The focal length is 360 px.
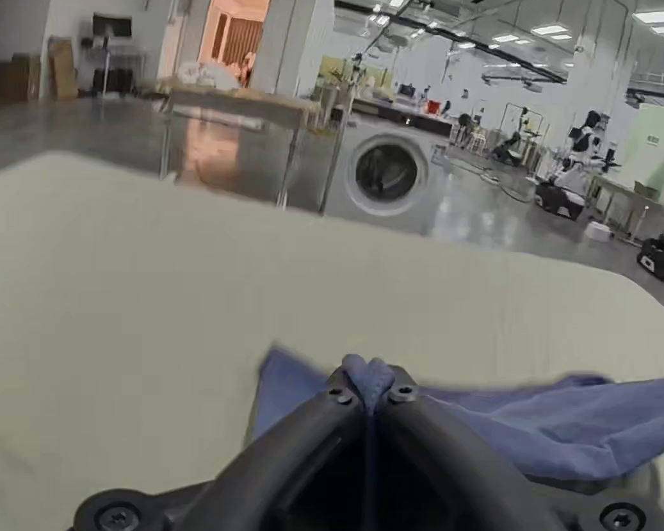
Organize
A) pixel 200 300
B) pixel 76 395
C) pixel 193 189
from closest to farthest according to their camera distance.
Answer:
pixel 76 395
pixel 200 300
pixel 193 189

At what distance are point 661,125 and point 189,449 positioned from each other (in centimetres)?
618.1

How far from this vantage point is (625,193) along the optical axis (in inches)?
148.56

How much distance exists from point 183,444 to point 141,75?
6.74 m

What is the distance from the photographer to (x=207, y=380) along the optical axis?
404 millimetres

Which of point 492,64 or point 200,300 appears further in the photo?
point 492,64

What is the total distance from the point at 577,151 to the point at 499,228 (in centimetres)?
222.6

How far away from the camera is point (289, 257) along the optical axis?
70.3 cm

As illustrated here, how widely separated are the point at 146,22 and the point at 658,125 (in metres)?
8.43

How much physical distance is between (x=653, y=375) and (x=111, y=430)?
36.18 inches

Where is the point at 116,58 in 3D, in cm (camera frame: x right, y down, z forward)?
(-355.5, -311.3, 451.6)

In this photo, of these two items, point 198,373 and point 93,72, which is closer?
point 198,373

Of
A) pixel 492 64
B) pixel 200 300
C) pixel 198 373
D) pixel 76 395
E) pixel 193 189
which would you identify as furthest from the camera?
pixel 492 64

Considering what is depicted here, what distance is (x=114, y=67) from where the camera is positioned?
4494 millimetres

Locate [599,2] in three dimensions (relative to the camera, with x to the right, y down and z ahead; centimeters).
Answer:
(512.9, -494.6, 436.6)

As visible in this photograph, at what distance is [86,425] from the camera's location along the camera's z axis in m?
0.30

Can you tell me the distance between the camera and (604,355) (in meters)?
0.59

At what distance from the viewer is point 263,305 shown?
55.3 centimetres

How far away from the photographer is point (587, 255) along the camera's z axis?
3081mm

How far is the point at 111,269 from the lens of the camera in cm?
51.9

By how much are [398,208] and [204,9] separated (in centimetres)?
604.5

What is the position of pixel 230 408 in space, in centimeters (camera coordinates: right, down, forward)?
(-11.3, 16.1, 37.9)

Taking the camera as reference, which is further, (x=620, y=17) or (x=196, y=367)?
(x=620, y=17)
